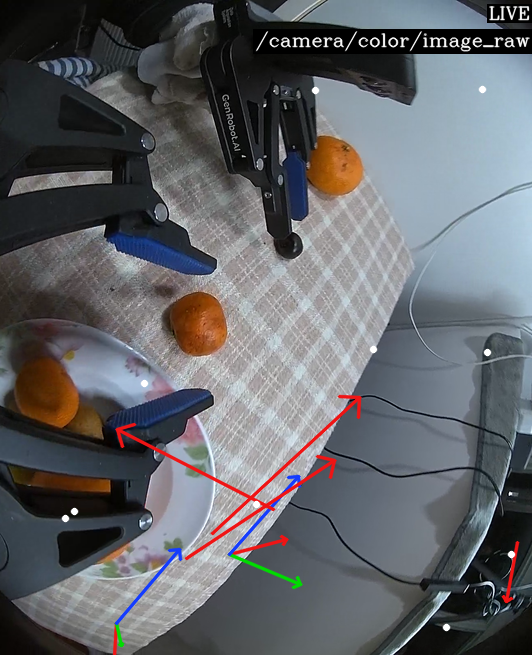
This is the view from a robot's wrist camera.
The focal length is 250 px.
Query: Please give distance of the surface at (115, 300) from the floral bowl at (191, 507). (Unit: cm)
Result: Roughly 14.2 centimeters in a straight line.
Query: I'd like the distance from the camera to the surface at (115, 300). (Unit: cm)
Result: The camera is 13.7 centimeters from the surface at (115, 300).
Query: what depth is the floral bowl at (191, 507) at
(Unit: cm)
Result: Roughly 12.8 centimeters.
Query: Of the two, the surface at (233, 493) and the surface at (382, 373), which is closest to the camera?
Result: The surface at (233, 493), it seems.
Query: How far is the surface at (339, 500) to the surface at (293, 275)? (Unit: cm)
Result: Roughly 35.3 centimeters.
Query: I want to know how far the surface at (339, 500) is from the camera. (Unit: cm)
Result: I'd say 33.1 centimeters.
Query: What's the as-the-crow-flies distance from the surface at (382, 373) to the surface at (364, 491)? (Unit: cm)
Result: My estimate is 24.2 centimeters.
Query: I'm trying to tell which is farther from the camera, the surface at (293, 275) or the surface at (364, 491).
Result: I think the surface at (364, 491).
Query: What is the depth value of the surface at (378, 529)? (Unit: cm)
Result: Estimated at 25.1 centimeters.
